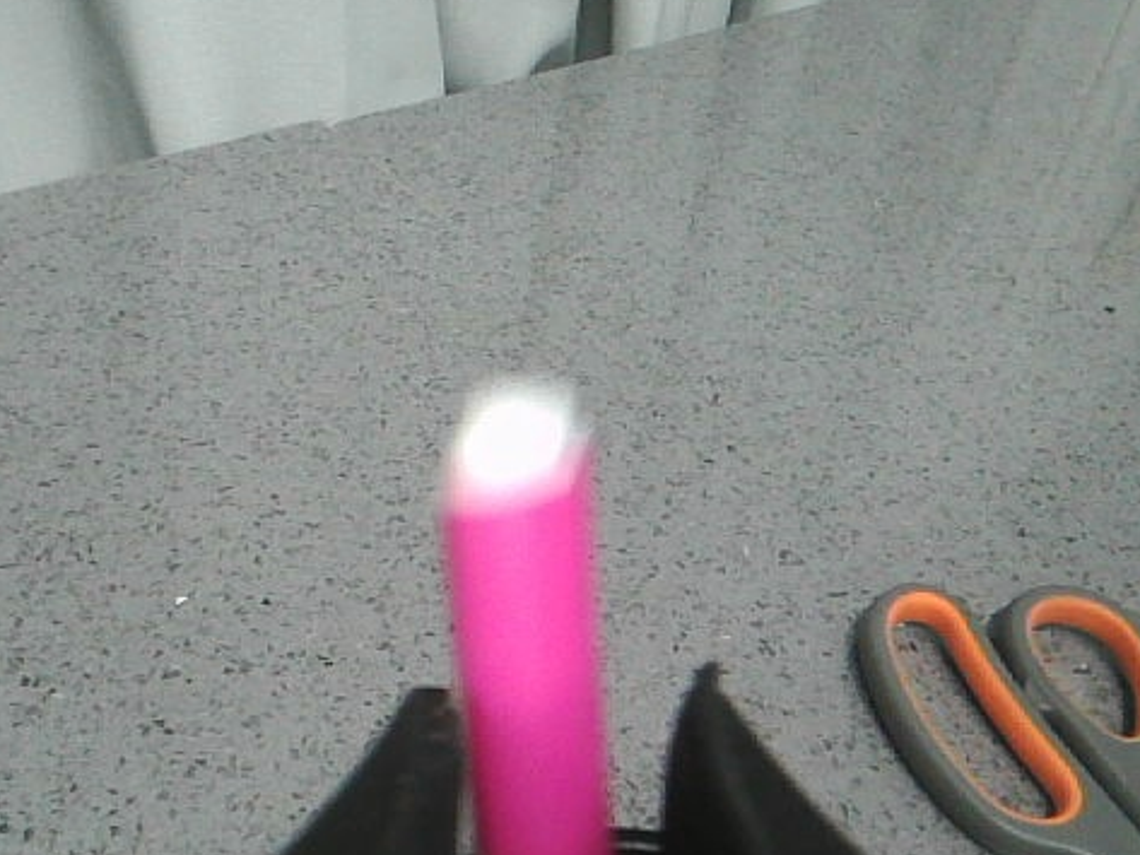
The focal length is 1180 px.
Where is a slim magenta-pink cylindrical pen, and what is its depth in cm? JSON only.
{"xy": [516, 466], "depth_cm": 9.9}
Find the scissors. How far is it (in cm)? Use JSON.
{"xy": [1124, 832], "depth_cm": 26.4}
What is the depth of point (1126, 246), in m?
0.49
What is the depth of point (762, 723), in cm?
28.5
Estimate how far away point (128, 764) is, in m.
0.26
